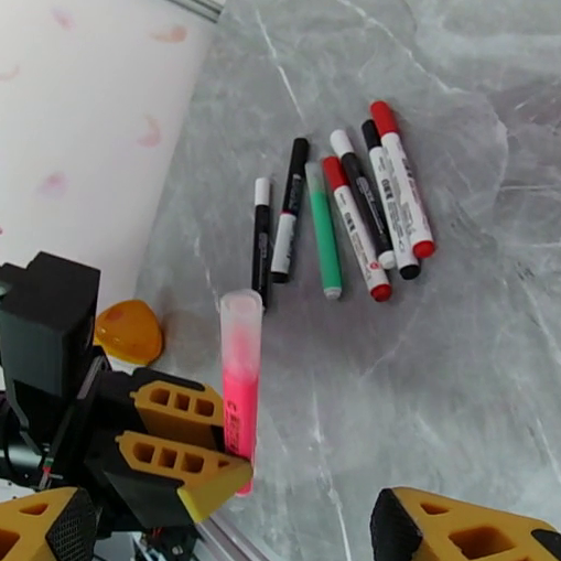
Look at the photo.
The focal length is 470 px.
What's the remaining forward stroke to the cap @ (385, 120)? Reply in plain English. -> Along the tool axis, the cap @ (385, 120) sits beyond the tool tip by 12.3 inches.
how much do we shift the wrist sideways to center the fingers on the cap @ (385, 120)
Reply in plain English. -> I need to move sideways to line up with the cap @ (385, 120), and the move is 4.8 inches to the right.
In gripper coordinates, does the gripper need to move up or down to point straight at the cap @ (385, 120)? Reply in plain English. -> To aim directly at the cap @ (385, 120), the end effector must shift, in its own frame, up.
